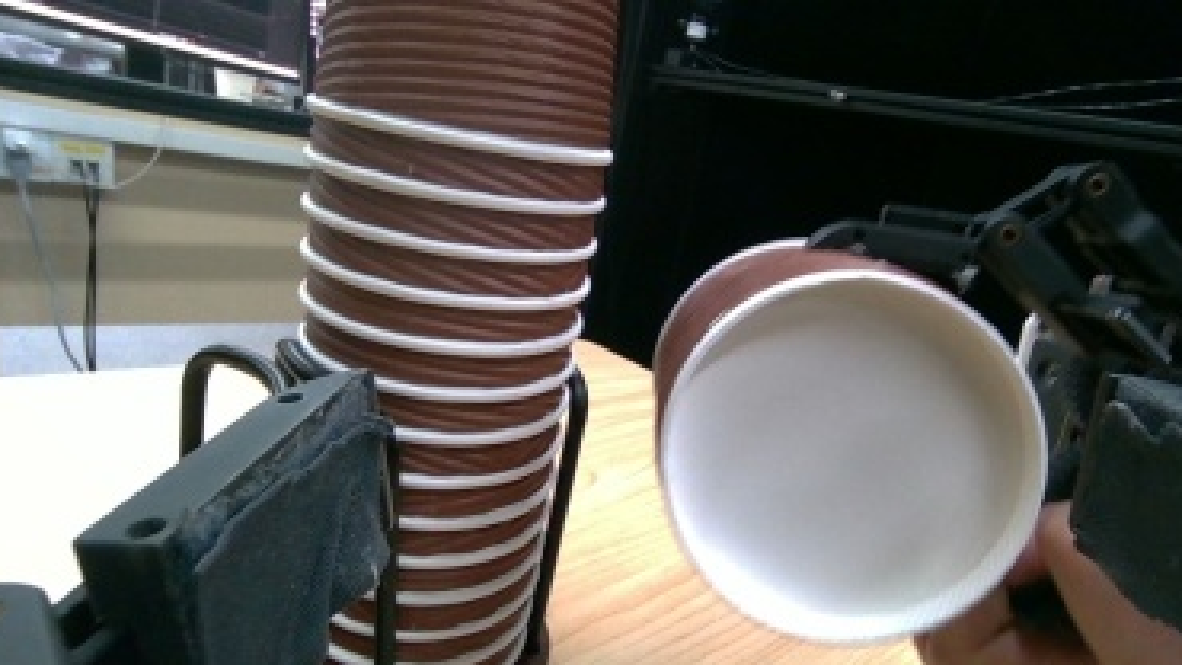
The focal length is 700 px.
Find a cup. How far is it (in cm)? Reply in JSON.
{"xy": [848, 426], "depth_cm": 11.5}
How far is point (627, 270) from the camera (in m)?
1.657
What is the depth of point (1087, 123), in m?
1.014
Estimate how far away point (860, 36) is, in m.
1.322
